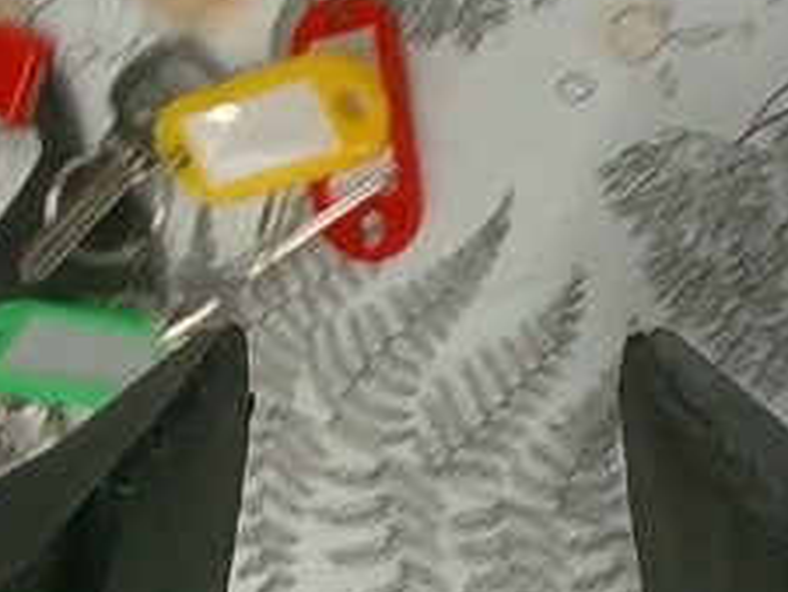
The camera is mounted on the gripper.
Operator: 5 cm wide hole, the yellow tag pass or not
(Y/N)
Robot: Y
